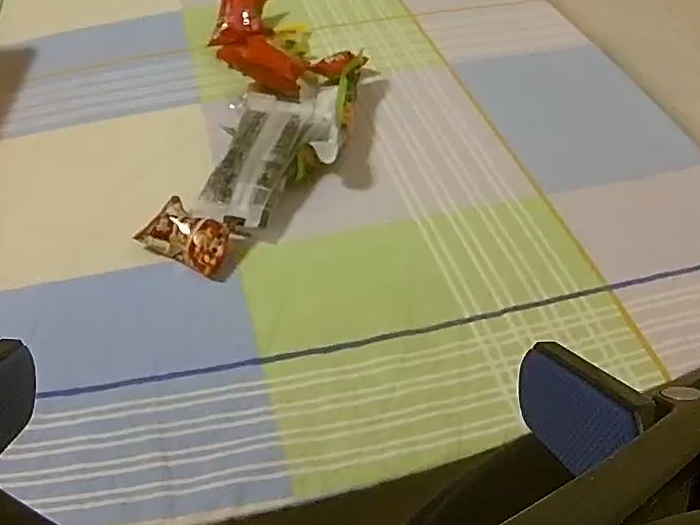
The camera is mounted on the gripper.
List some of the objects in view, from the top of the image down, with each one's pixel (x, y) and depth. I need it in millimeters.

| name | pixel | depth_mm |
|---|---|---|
| red snack bag | [274, 70] | 466 |
| clear plastic snack packet | [260, 157] | 407 |
| red candy wrapper | [201, 244] | 381 |

